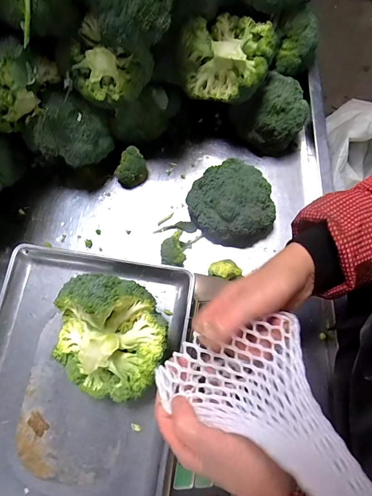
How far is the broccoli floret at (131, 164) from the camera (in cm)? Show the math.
Endpoints: (130, 145), (130, 189)
Actual span ≈ 7.6 cm
Span in the image = 189 - 145 = 44 px
Focal length ≈ 330 px
Depth = focal length * actual span / span in the image = 330 * 7.6 / 44 = 57.0 cm
